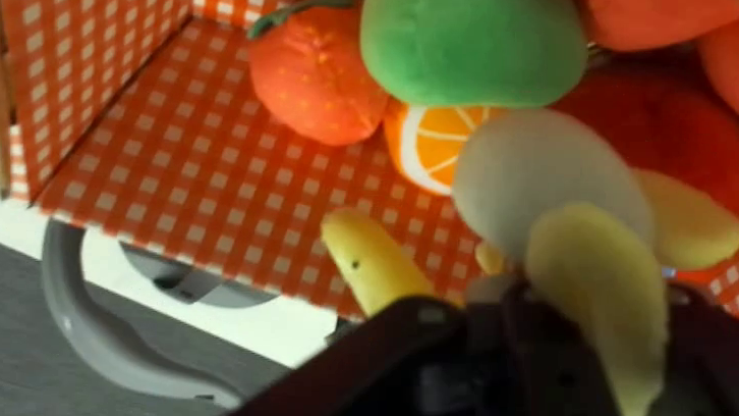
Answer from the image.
Point (723, 117) is farther from the camera than the green pear at (468, 14) by 3.5 centimeters.
Point (261, 217) is farther from the camera than the banana at (595, 259) by 13.5 centimeters.
Point (143, 71) is farther from the camera than point (615, 75) by 3.6 centimeters.
Point (88, 60) is farther from the camera than point (489, 180) by 6.5 centimeters.
The photo places point (166, 51) at a depth of 28.0 centimeters.
The distance separating point (88, 60) and point (615, 75) is roughly 16.5 centimeters.
